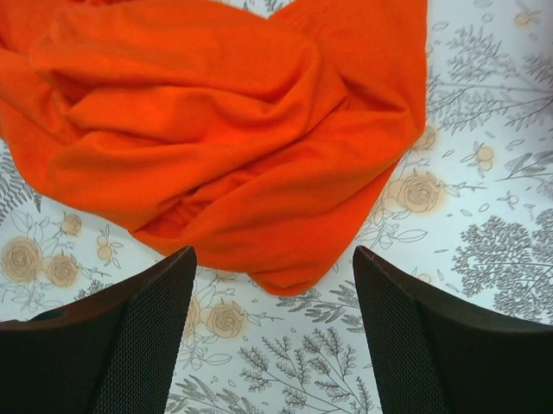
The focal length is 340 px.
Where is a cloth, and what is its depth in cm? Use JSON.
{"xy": [231, 133], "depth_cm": 22.6}
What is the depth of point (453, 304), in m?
0.085
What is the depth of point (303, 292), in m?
0.251
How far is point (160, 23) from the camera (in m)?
0.235
